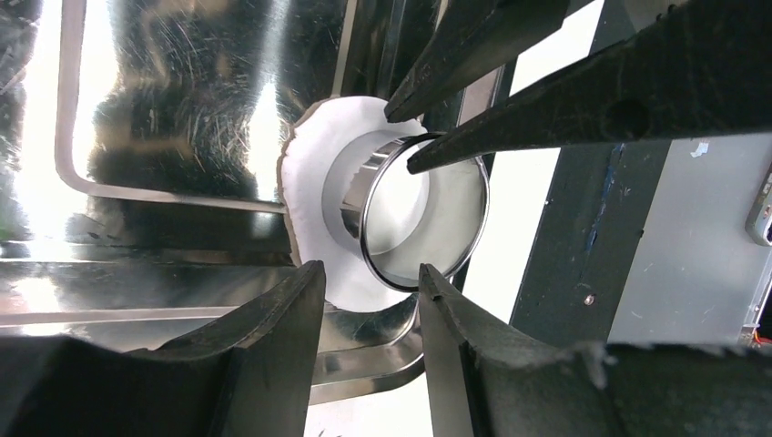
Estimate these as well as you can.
1. Please tell me the depth of the thin white dumpling wrapper at pixel x=347, y=117 as seen from the camera.
1) 10 inches 2) 6 inches 3) 16 inches 4) 4 inches
2
2. The thin white dumpling wrapper at pixel x=347, y=117 - right of the hand or not?
1) Yes 2) No
2
